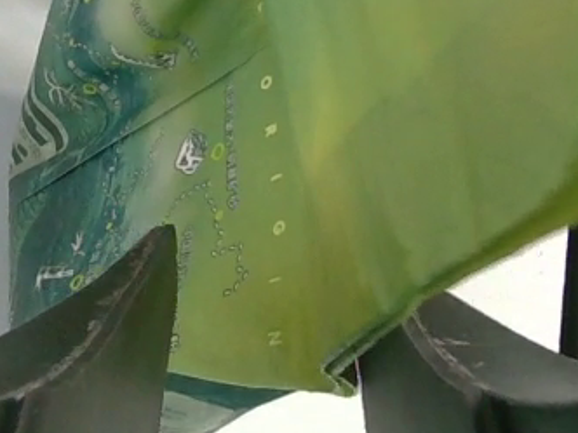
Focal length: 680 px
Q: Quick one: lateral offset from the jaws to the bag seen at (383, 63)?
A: Right by 2.0 cm
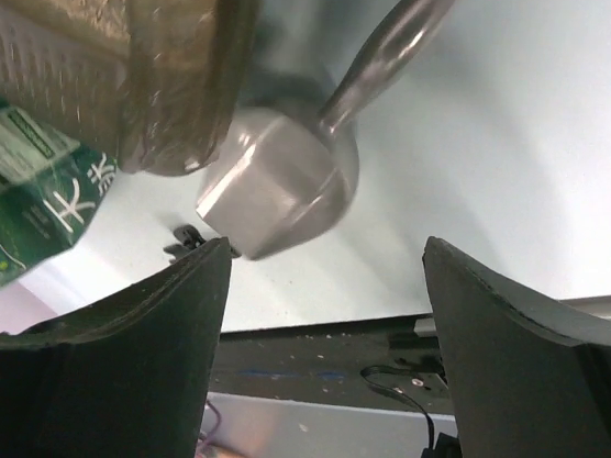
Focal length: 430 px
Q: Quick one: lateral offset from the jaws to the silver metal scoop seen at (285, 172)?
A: Left by 2.1 cm
